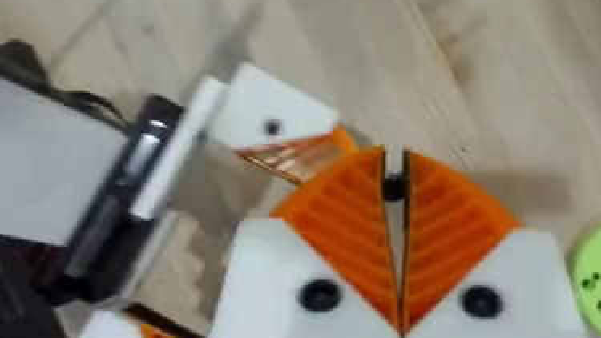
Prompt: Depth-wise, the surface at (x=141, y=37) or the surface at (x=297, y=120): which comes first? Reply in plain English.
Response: The surface at (x=297, y=120) is closer.

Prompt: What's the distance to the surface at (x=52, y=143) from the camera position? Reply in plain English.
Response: Roughly 250 mm.

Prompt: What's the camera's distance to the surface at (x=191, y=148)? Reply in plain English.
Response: Roughly 282 mm from the viewpoint.

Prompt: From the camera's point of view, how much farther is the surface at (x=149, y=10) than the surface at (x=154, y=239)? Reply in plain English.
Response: 174 mm more distance.

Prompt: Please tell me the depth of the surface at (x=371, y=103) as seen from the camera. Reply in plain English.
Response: That's 455 mm.

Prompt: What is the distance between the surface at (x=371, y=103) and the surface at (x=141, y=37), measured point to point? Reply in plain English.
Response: Around 189 mm.

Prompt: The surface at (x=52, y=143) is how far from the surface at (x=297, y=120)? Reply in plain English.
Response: They're about 103 mm apart.

